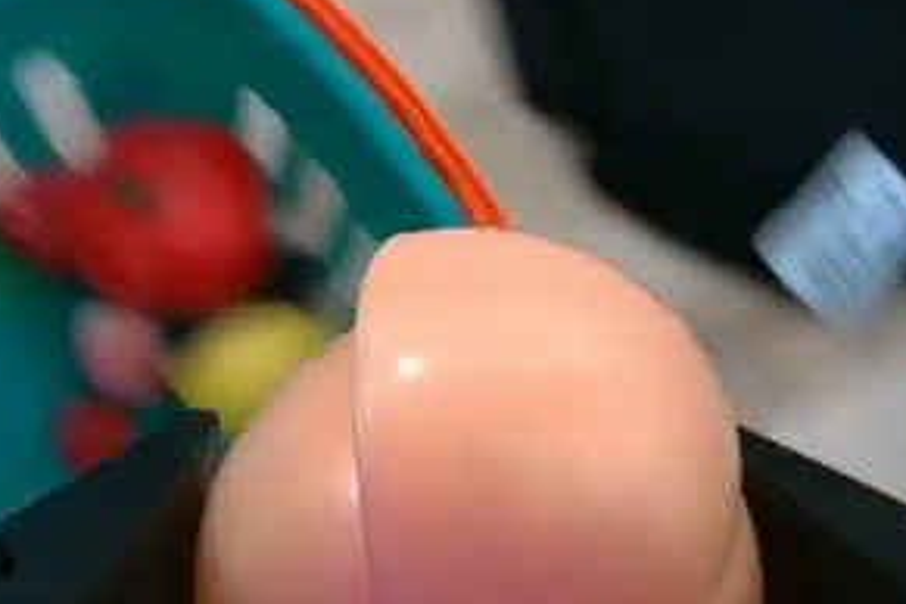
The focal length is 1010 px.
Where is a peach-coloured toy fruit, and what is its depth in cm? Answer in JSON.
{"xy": [484, 583], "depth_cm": 7.6}
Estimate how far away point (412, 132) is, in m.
0.279
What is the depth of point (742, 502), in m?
0.086
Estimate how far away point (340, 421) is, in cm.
8.2
